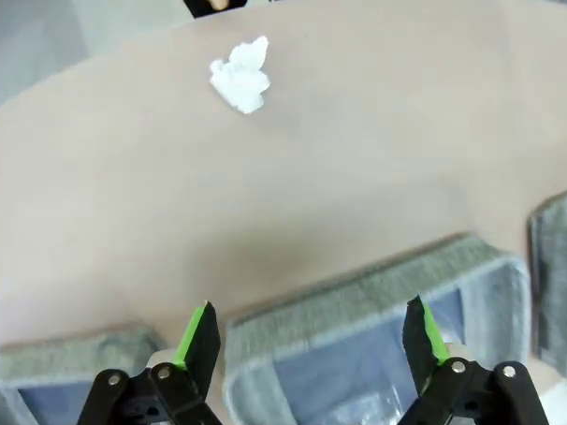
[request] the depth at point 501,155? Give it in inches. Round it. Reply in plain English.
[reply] Around 13 inches.
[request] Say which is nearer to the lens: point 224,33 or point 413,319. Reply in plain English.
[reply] It's point 413,319.
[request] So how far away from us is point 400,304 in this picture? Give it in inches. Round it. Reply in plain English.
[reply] Estimated at 9 inches.
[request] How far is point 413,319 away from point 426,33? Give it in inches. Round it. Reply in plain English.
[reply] They're about 12 inches apart.
